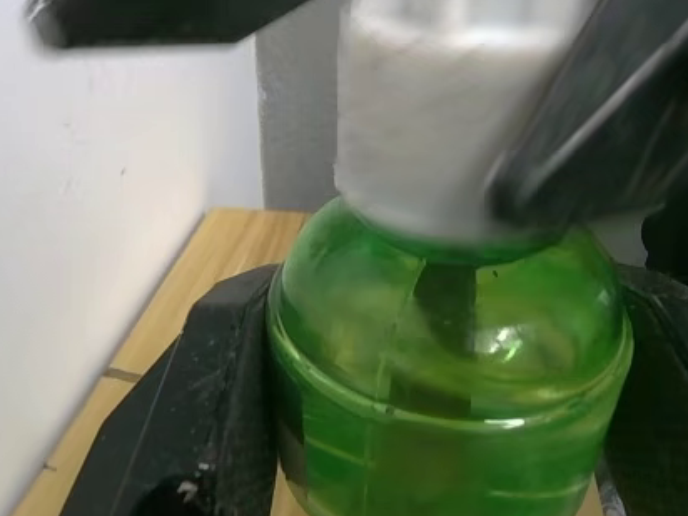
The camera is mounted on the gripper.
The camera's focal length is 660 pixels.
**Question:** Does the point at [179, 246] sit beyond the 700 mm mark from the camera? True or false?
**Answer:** false

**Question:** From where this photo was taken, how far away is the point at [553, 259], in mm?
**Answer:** 66 mm

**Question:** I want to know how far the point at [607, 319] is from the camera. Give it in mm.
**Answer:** 68 mm

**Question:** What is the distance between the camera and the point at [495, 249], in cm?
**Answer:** 6.2 cm

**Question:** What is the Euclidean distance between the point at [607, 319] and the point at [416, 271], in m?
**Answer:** 0.022 m

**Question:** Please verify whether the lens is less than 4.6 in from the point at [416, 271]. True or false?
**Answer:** true

